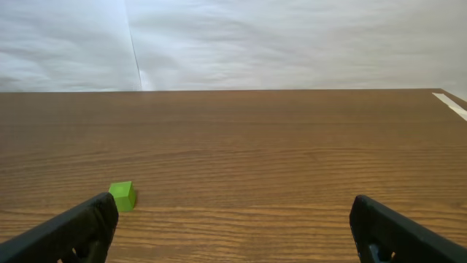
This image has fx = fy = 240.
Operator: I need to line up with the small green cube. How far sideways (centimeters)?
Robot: 14.9 cm to the left
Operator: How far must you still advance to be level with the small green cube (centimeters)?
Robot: around 13.2 cm
